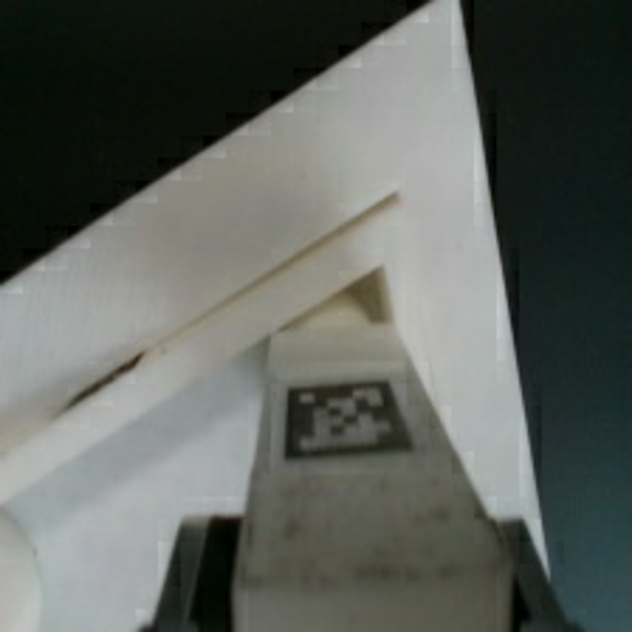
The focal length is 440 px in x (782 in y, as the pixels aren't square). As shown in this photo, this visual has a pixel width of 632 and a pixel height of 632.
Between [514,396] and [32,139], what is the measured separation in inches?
5.40

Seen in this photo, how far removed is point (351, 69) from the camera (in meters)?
0.101

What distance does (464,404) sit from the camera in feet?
0.365

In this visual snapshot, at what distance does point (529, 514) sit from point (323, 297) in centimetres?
6.3

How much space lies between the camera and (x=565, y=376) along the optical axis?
0.140m

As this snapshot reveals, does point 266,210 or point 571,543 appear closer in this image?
point 266,210

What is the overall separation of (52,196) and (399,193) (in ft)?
0.325

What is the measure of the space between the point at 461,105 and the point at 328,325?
0.042 metres

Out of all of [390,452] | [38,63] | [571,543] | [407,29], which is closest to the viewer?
[390,452]

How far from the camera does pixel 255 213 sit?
0.341 feet

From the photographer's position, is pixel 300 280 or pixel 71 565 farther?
pixel 71 565

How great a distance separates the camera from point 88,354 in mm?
107

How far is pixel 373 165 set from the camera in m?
0.103

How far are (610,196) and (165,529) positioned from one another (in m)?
0.147

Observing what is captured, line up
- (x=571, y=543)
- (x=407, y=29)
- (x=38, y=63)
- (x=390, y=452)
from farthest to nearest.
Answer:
(x=571, y=543), (x=38, y=63), (x=407, y=29), (x=390, y=452)

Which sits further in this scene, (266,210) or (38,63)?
(38,63)

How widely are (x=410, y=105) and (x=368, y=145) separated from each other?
0.035 ft

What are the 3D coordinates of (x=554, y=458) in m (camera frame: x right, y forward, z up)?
(0.075, 0.144, -0.027)

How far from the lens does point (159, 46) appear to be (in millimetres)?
125

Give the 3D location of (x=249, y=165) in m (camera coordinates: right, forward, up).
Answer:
(-0.016, 0.103, 0.019)

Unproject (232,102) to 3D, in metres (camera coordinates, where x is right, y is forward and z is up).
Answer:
(-0.025, 0.127, 0.033)

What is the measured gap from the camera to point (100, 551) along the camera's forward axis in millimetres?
141

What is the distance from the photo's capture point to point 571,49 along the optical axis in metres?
0.128
